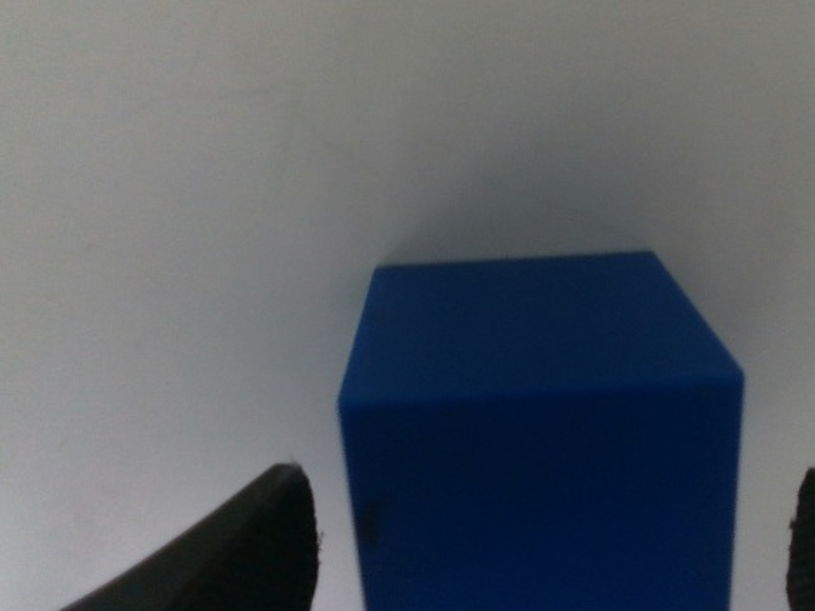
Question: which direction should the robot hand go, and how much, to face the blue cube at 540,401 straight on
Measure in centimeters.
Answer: 0.2 cm to the left, 3.0 cm up

